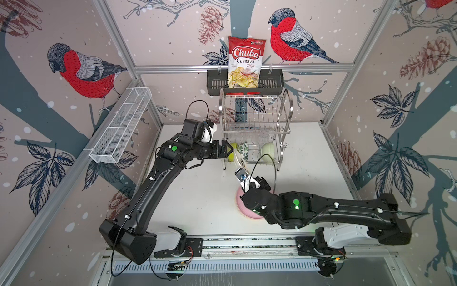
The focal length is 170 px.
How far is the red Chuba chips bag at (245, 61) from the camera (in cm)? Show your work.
Edges: (228, 61), (262, 61)
Physical size: about 17.2 cm
Apparent size = 262 - 228 = 34 px
Depth = focal length * physical size / apparent size = 170 * 17.2 / 34 = 86.0 cm
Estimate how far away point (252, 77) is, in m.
0.880
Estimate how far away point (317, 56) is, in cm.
93.4
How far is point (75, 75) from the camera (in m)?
0.628
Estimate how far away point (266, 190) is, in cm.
44.9
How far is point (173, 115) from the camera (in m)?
1.229
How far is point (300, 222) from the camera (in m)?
0.434
